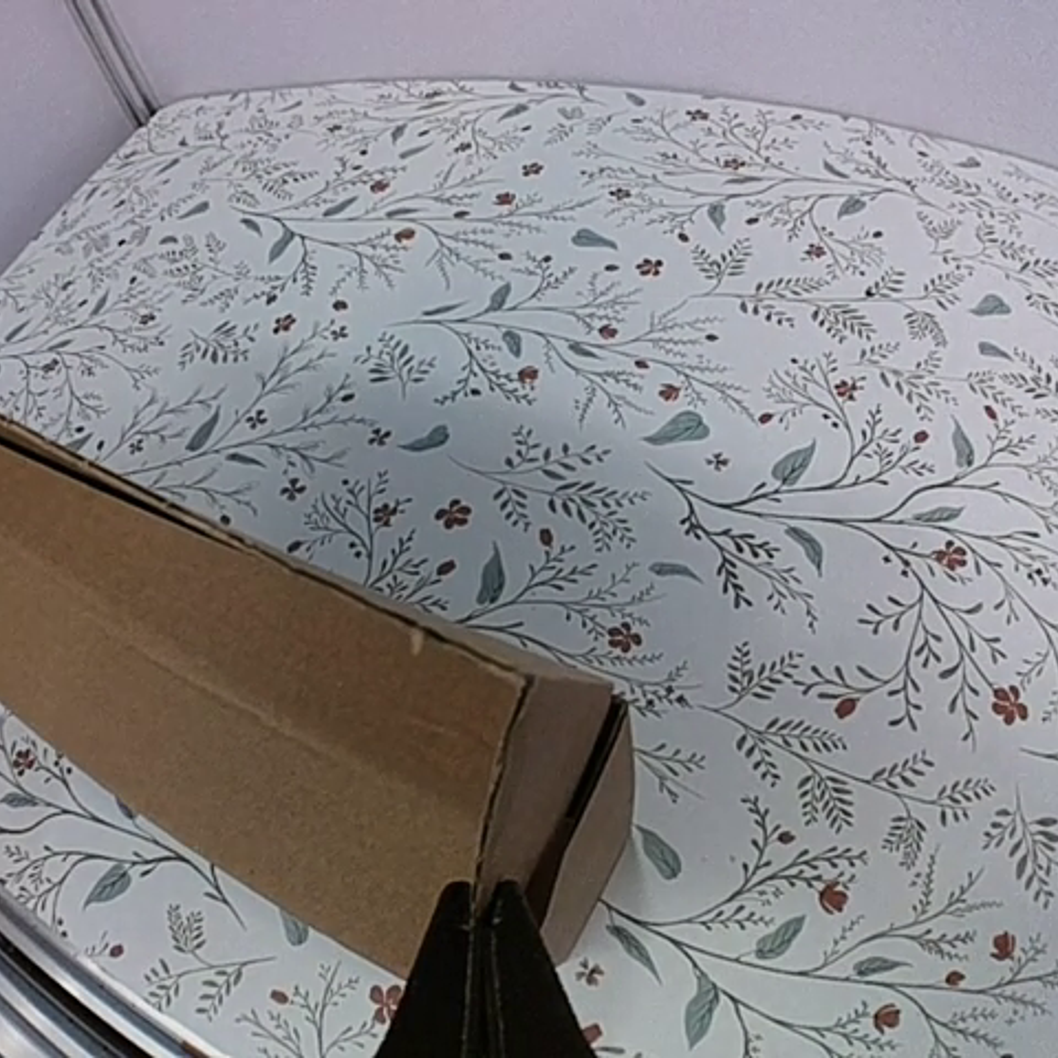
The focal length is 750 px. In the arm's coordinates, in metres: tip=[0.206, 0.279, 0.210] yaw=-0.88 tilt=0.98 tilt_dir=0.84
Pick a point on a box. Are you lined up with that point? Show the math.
Box: at (351, 750)
Where the gripper would land if it went straight down: (590, 917)
Gap right in the image ≈ -0.028 m
Gap up in the image ≈ 0.030 m
Image right, in the arm's axes = (cos(yaw), sin(yaw)) = (cos(-0.88), sin(-0.88)) = (0.637, -0.771)
Image up, in the arm's axes = (-sin(yaw), cos(yaw)) = (0.771, 0.637)
Move = gap right × image right + gap up × image up = -0.028 × (0.637, -0.771) + 0.030 × (0.771, 0.637) = (0.005, 0.041) m
New position = tip + move = (0.206, 0.279) + (0.005, 0.041) = (0.211, 0.320) m
Length of the move = √(0.005² + 0.041²) = 0.041 m
Lined up (within 0.02 m)? 0.041 ≥ 0.02, so no
